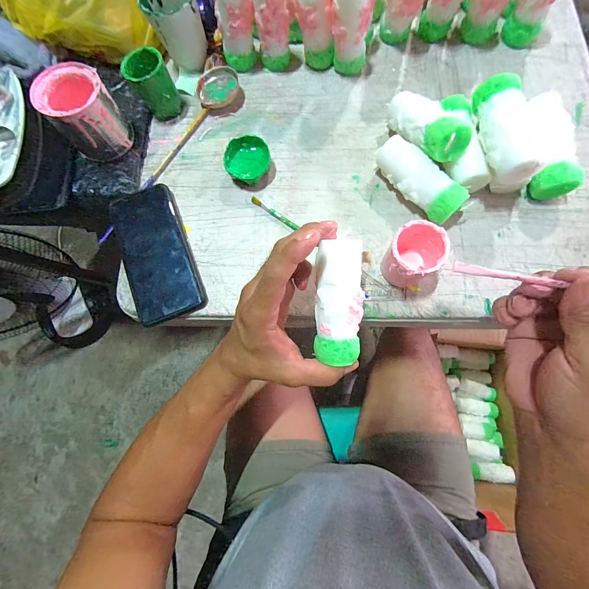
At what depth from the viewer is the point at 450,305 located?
31.5 cm

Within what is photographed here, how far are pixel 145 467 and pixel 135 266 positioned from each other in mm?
215

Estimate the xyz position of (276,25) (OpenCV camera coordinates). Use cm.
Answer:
(-2.2, -32.5, 35.6)

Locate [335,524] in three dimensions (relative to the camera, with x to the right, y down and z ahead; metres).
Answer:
(0.042, 0.230, 0.294)

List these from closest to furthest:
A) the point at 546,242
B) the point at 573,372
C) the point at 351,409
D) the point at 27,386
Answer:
1. the point at 573,372
2. the point at 546,242
3. the point at 351,409
4. the point at 27,386

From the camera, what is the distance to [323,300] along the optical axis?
0.813 ft

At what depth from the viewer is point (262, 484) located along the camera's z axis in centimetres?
48.2

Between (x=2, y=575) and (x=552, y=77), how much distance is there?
6.314ft

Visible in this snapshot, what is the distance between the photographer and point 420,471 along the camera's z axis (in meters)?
0.466

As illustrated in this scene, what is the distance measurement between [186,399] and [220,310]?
9.9 cm

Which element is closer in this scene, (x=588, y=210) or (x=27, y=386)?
(x=588, y=210)

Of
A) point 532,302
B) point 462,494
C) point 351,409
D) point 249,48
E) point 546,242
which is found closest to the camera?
point 532,302

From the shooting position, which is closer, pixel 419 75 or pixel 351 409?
pixel 419 75

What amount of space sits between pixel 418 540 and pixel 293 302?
0.840 ft

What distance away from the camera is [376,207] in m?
0.346

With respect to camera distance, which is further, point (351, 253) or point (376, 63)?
point (376, 63)

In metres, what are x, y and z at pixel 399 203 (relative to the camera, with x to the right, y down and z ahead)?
(0.124, -0.108, 0.346)

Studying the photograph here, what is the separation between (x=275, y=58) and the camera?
39.0cm

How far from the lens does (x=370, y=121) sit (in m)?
0.374

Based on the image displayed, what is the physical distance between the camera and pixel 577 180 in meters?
0.299

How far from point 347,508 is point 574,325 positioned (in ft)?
0.908

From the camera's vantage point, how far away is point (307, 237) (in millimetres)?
208

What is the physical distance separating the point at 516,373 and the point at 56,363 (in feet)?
4.607
